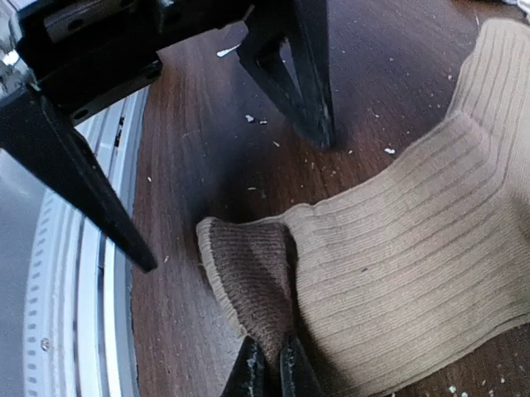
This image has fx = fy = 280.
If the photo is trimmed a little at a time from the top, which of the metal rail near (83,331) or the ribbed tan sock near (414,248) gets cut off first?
the ribbed tan sock
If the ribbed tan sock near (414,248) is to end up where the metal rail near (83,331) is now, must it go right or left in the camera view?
left
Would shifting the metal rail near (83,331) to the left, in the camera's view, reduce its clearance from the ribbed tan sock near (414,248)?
no
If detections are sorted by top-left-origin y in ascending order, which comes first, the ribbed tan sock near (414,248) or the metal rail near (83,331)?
the ribbed tan sock
